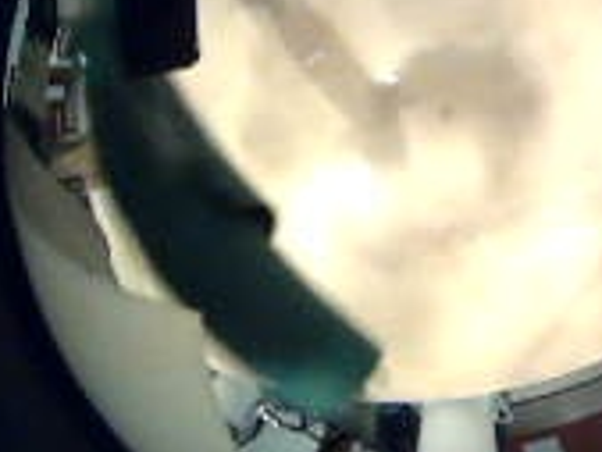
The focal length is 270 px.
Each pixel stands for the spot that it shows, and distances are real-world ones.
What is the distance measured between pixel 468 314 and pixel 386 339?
0.09 m

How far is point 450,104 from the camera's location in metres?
0.16

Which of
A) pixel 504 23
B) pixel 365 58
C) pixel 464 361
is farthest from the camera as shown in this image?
pixel 464 361

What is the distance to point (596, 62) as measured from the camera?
0.08 metres

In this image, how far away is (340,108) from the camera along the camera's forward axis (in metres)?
0.21

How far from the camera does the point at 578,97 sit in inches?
4.09

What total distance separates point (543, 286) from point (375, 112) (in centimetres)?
21.6

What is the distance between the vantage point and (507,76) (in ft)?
0.43

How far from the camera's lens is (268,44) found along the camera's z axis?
0.766ft

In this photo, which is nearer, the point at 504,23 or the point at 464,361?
the point at 504,23

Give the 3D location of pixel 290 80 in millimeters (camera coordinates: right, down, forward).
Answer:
(-19, -119, 230)

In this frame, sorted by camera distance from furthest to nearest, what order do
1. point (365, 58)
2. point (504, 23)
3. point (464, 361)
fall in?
1. point (464, 361)
2. point (365, 58)
3. point (504, 23)

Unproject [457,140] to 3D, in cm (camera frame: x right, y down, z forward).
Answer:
(11.1, -6.0, 17.2)

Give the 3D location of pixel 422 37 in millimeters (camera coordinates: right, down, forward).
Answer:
(75, -138, 156)

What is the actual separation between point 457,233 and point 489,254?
3.5 cm

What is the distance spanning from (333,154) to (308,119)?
0.121 feet

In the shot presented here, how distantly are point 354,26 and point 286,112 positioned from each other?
9.4 cm

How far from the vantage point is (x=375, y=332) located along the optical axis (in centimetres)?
29.3

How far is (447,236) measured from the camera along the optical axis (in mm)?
209

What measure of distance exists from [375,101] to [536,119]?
12.9 centimetres

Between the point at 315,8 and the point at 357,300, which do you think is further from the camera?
the point at 357,300

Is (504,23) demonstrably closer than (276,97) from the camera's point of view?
Yes

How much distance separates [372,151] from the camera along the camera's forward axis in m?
0.21
